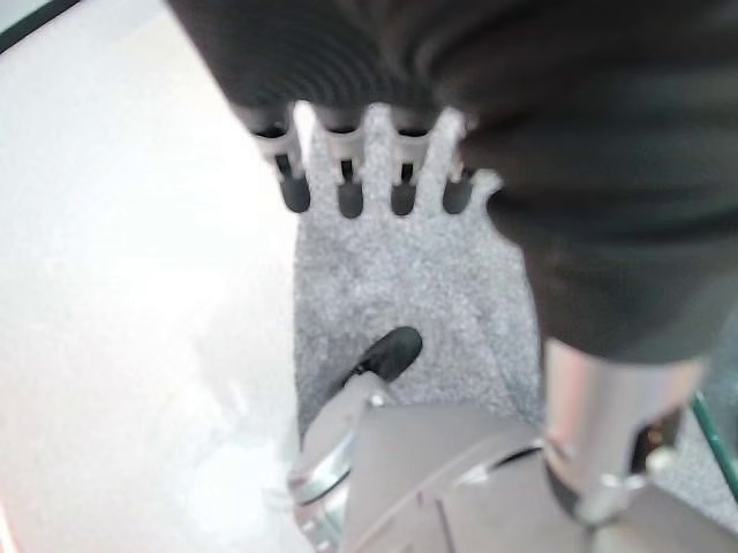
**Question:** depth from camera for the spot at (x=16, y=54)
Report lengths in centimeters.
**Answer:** around 78.8 cm

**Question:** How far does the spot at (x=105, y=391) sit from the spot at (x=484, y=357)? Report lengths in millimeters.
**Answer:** around 676 mm

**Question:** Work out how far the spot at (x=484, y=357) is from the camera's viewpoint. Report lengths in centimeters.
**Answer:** around 62.4 cm

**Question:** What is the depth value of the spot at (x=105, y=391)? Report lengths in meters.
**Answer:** around 0.646 m

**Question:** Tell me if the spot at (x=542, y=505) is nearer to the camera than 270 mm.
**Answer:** yep

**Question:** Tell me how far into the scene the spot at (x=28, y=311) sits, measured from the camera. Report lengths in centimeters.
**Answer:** around 67.6 cm

